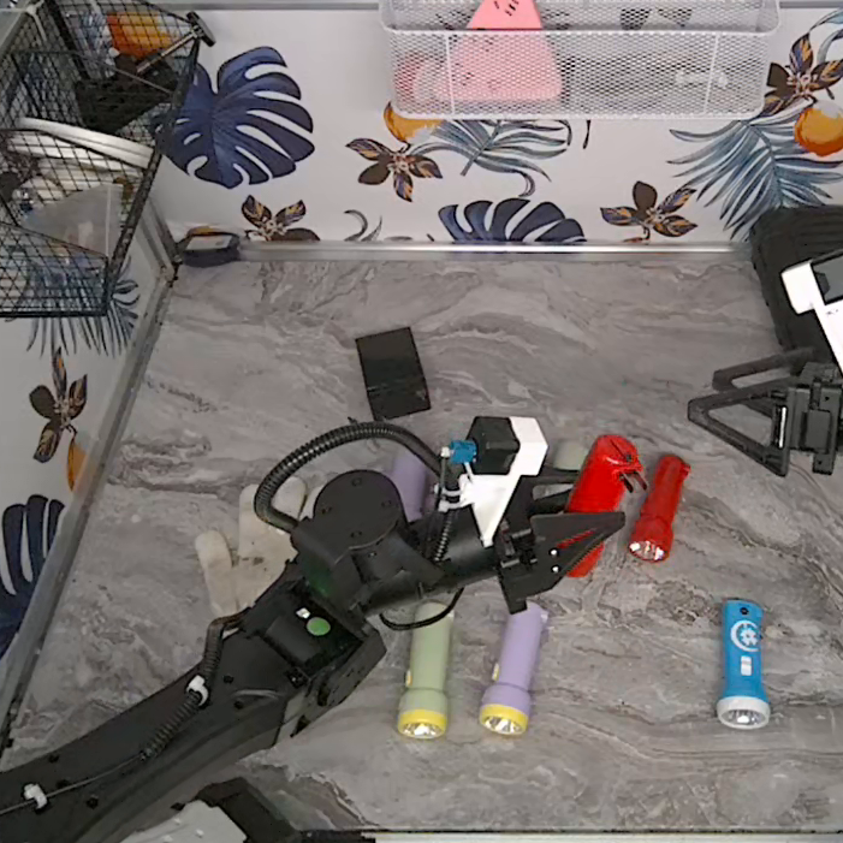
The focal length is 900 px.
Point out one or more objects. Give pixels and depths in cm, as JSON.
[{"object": "black tape roll", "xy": [206, 244], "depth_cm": 124.0}, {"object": "blue flashlight", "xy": [743, 704], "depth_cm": 82.0}, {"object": "small black box", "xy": [391, 362], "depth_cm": 107.4}]
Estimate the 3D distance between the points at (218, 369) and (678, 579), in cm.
62.0
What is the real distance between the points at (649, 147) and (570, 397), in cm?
33.9
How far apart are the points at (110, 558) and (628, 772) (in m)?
0.582
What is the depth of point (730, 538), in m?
0.971
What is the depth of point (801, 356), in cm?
68.8
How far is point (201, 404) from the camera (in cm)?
108.6
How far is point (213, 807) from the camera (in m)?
0.659
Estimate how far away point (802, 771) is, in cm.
82.4
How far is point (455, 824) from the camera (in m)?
0.797
